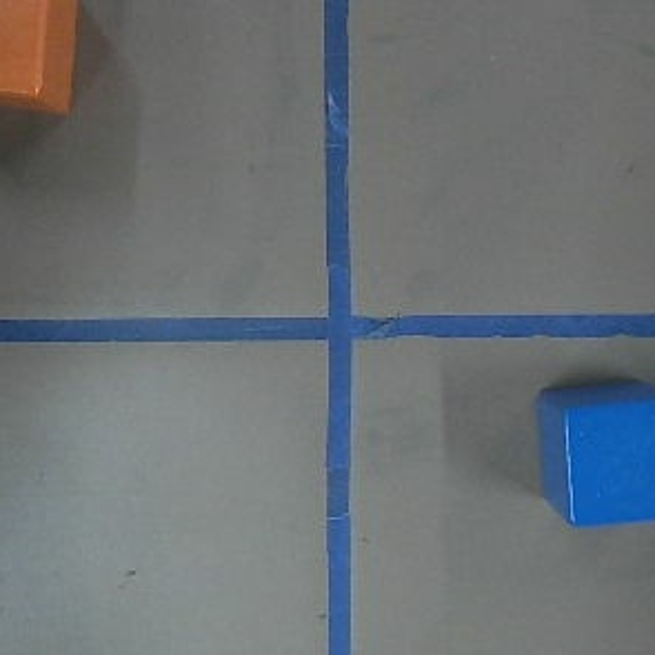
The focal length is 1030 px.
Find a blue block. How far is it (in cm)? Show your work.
Location: (616, 449)
Endpoints: (611, 385), (620, 522)
Size in pixels = √((620 - 611)² + (522 - 385)²) = 137 px
Physical size ≈ 5.7 cm
Distance from the camera = focal length · physical size / size in pixels = 1030 · 5.7 / 137 = 42.9 cm
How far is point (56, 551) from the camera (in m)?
0.461
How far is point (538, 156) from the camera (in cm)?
43.5
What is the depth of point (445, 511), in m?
0.459
